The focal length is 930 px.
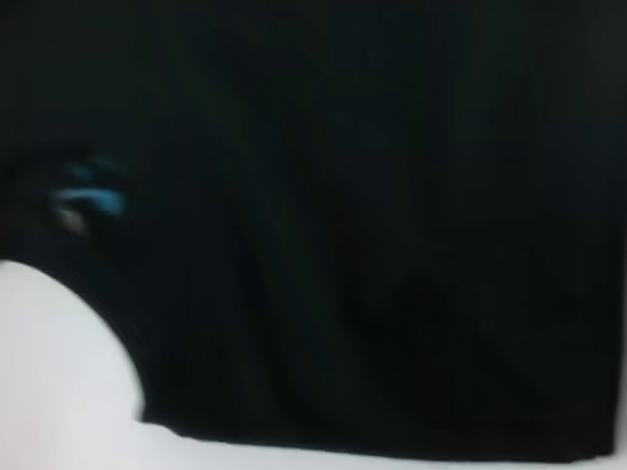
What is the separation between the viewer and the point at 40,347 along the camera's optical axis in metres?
0.423

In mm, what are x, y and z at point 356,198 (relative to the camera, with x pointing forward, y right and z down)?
(301, 14, -12)

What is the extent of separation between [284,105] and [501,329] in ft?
0.364

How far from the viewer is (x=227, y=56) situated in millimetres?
341

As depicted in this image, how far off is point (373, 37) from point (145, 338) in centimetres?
13.8

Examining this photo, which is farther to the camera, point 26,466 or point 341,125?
point 26,466

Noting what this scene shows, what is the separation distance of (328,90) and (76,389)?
17.6 cm

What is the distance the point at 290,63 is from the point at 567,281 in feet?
0.419

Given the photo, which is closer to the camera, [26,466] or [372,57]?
[372,57]

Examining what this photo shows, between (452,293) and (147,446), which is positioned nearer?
(452,293)

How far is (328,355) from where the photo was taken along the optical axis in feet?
0.988

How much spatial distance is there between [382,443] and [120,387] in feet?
0.435

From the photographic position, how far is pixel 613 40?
250mm

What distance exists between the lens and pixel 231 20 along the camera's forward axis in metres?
0.345

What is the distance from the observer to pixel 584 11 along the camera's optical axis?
0.256m

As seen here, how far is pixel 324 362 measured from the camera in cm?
30.2

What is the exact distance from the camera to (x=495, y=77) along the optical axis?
0.888 ft

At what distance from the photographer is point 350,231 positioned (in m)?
0.301

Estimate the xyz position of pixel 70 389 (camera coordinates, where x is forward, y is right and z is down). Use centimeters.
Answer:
(40.4, -10.2, 6.5)

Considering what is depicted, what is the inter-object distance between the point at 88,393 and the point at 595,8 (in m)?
0.255

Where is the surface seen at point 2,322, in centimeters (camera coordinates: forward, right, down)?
(44.7, -14.4, 4.1)
